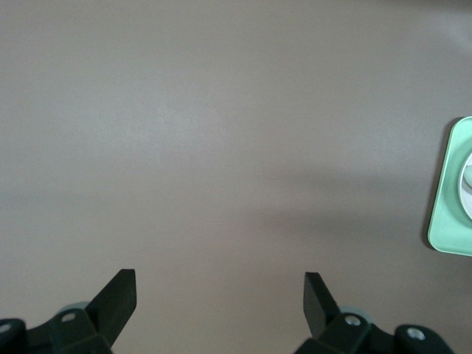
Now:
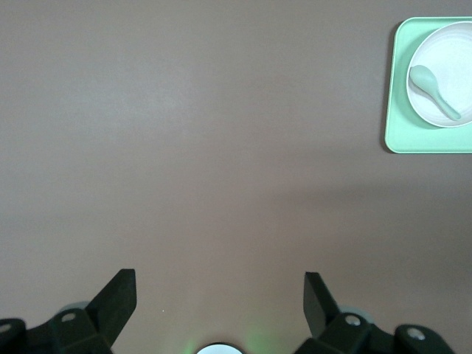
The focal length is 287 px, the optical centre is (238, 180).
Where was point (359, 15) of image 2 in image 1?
[417, 103]
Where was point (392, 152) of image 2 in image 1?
[433, 248]
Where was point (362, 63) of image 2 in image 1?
[413, 151]
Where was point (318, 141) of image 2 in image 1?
[356, 225]
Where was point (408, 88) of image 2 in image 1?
[461, 186]
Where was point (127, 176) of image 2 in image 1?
[145, 229]
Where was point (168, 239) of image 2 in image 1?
[177, 303]
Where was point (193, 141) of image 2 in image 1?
[223, 204]
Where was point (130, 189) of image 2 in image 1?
[146, 243]
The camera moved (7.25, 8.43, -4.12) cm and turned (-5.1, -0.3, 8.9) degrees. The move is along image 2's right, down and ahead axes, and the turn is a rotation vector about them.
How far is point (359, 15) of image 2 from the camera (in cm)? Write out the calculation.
Same point in image 1: (417, 103)
Lens distortion: small
Corrected for the turn = (417, 103) rotated by (5.1, 0.3, -8.9) degrees = (408, 46)
Parallax in x = 408 − 359 = 49 px
Pixels from centre = 408 − 238 = 170 px
Depth = (focal length × move right − pixels from centre × move ahead) ÷ parallax = (287 × 7.25 − 170 × (-4.12)) ÷ 49 = (2080.75 − (-700.4)) ÷ 49 = 2781.15 ÷ 49 = 56.8 cm
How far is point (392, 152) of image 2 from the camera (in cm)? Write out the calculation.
Same point in image 1: (433, 248)
Lens distortion: small
Corrected for the turn = (433, 248) rotated by (5.1, 0.3, -8.9) degrees = (439, 191)
Parallax in x = 439 − 392 = 47 px
Pixels from centre = 439 − 238 = 201 px
Depth = (focal length × move right − pixels from centre × move ahead) ÷ parallax = (287 × 7.25 − 201 × (-4.12)) ÷ 47 = (2080.75 − (-828.12)) ÷ 47 = 2908.87 ÷ 47 = 61.9 cm
